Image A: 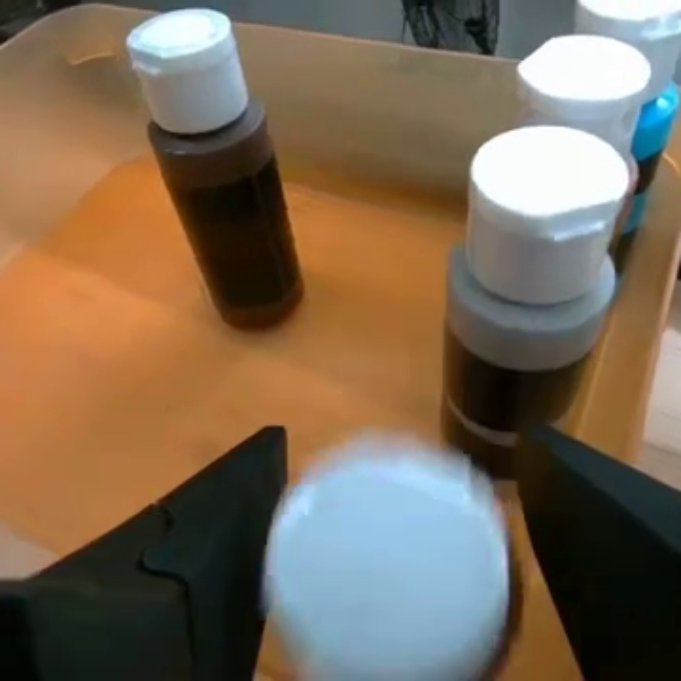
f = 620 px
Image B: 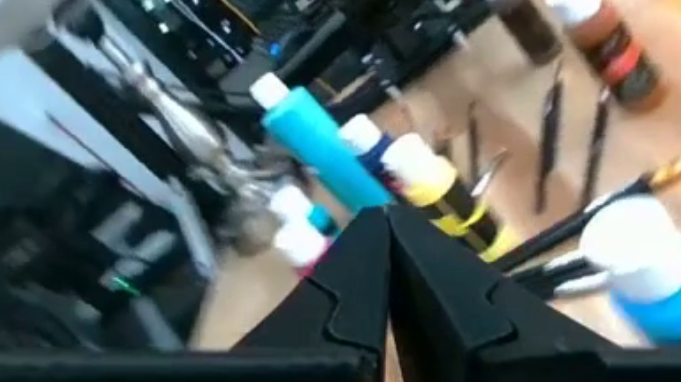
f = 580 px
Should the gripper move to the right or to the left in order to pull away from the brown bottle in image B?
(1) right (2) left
(2) left
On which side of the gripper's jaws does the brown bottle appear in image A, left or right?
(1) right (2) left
(2) left
